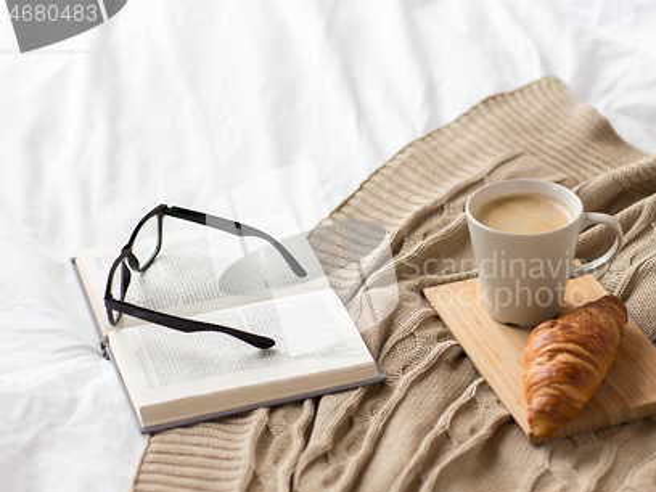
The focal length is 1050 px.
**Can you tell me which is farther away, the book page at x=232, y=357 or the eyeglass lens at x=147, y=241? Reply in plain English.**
It's the eyeglass lens.

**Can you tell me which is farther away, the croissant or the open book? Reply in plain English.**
It's the open book.

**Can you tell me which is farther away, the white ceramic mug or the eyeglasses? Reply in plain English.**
It's the eyeglasses.

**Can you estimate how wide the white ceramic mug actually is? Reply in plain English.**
The white ceramic mug: about 84mm.

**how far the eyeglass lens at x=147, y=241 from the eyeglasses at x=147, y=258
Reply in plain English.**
Straight line: 20mm.

